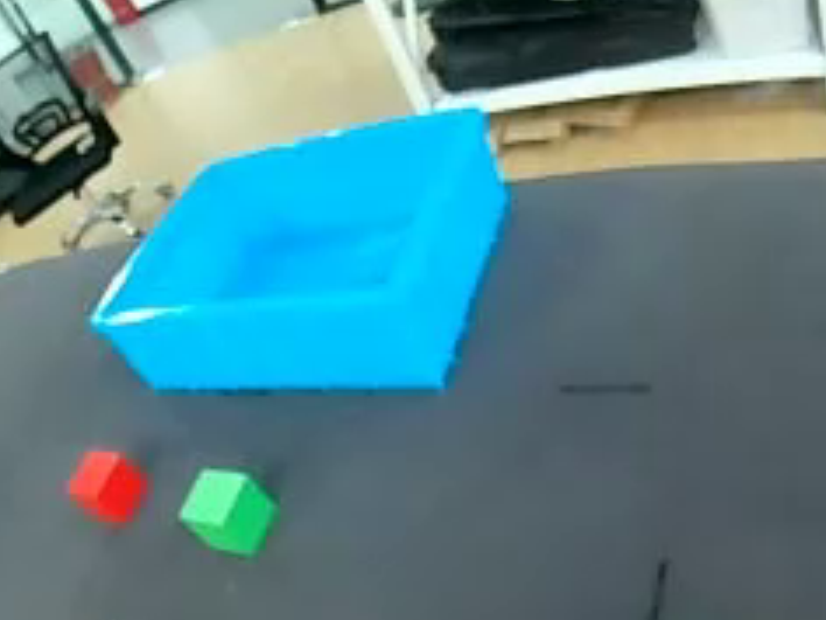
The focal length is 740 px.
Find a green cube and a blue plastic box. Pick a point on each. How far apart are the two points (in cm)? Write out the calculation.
Green cube: pixel (232, 513), depth ≈ 34.9 cm
Blue plastic box: pixel (316, 264), depth ≈ 50.7 cm
Offset in the image plane ≈ 15.0 cm
Depth offset = 50.7 − 34.9 = 15.8 cm
Total distance = √(offset in the image plane² + depth offset²) = √(15.0² + 15.8²) = 21.8 cm
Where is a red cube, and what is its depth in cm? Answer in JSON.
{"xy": [106, 485], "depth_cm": 40.4}
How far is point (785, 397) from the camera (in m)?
0.301
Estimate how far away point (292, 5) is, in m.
3.443
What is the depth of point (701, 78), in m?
1.601
